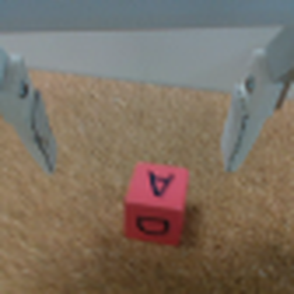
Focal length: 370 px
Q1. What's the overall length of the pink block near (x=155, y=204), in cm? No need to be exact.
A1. 4 centimeters

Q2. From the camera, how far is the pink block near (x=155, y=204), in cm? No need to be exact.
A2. 21 centimeters

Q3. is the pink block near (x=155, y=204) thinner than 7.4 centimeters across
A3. yes

